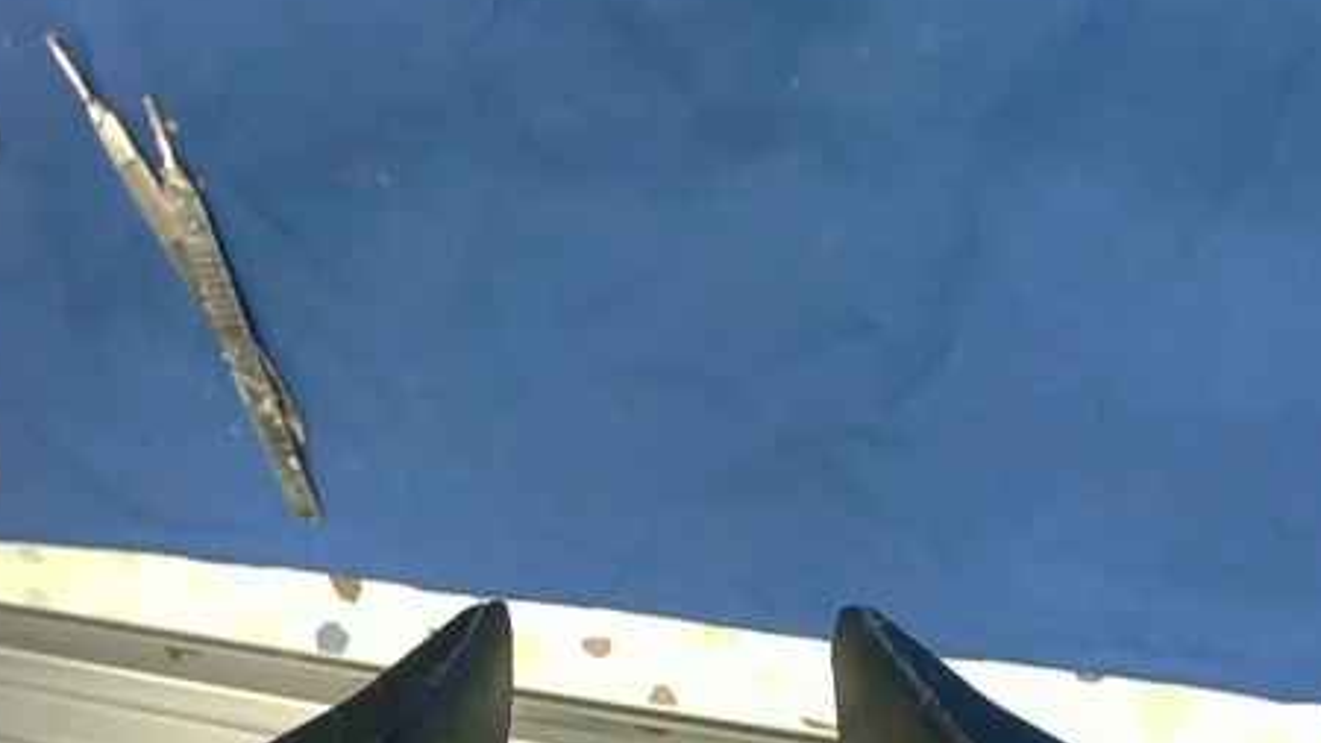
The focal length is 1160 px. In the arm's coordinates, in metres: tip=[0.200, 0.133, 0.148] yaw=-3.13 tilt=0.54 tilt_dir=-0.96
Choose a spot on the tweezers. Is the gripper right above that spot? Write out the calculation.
Tweezers: pixel (192, 265)
Where the gripper would land: (863, 334)
Offset right in the image ≈ -0.179 m
Offset up in the image ≈ 0.003 m
Image right, in the arm's axes = (cos(yaw), sin(yaw)) = (cos(-3.13), sin(-3.13)) = (-1.000, -0.012)
Image up, in the arm's axes = (-sin(yaw), cos(yaw)) = (0.012, -1.000)
Move = offset right × image right + offset up × image up = -0.179 × (-1.000, -0.012) + 0.003 × (0.012, -1.000) = (0.179, -0.001) m
New position = tip + move = (0.200, 0.133) + (0.179, -0.001) = (0.379, 0.132) m
Distance to move = √(0.179² + (-0.001)²) = 0.179 m
Lined up (within 0.02 m)? 0.179 ≥ 0.02, so no
